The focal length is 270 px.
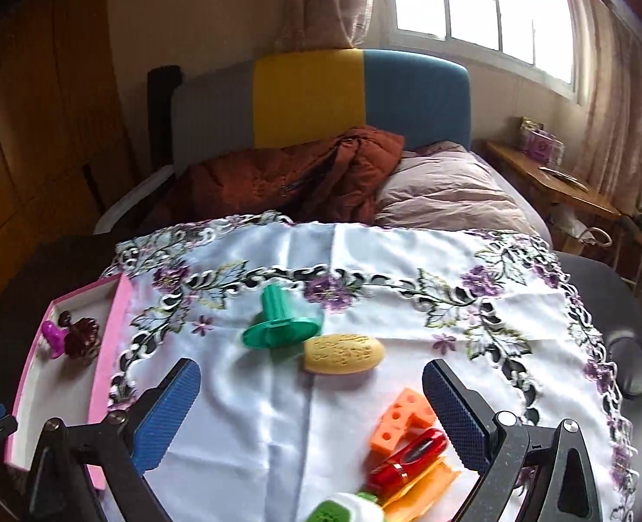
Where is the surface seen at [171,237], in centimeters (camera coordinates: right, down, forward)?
(-25.8, -4.4, 41.1)

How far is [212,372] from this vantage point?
23.1 centimetres

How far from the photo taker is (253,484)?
0.491ft

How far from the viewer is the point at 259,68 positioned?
749 millimetres

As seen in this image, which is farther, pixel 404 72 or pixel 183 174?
pixel 183 174

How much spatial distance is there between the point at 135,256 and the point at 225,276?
8.10 inches

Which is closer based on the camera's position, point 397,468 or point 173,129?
point 397,468

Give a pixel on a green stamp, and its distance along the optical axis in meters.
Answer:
(280, 324), 0.242 meters

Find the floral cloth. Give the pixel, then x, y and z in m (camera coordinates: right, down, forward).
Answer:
(391,247), at (0.103, -0.020, 0.380)

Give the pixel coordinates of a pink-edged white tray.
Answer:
(111, 339)

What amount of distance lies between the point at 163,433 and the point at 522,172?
1.03 meters

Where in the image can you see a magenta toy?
(54, 337)

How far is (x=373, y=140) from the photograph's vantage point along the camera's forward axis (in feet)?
2.09

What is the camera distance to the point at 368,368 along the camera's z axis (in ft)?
0.74

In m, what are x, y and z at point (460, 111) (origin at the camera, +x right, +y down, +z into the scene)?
(0.478, -0.521, 0.722)

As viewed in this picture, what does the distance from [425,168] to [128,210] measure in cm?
92.7

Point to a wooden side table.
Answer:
(547, 180)

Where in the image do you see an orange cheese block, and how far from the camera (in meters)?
(402, 419), 0.177 meters

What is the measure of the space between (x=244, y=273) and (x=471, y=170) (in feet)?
1.83

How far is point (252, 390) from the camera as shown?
0.22m

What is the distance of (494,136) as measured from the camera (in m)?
0.96

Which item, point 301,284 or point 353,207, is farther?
point 353,207

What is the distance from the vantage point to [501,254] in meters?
0.36
